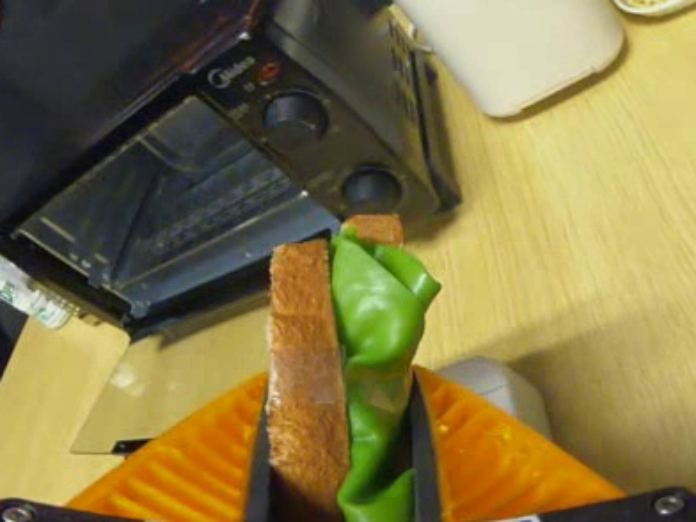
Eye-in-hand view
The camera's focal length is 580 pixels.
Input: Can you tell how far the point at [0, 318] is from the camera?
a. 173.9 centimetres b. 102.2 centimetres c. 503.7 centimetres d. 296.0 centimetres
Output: b.
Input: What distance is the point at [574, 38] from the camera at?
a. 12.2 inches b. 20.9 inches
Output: a.
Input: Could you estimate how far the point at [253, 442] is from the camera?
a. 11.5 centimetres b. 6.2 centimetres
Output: a.
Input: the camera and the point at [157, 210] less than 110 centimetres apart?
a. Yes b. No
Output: a.
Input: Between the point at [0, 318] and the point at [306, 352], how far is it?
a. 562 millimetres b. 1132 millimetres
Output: b.
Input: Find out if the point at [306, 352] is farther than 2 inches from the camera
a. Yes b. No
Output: a.
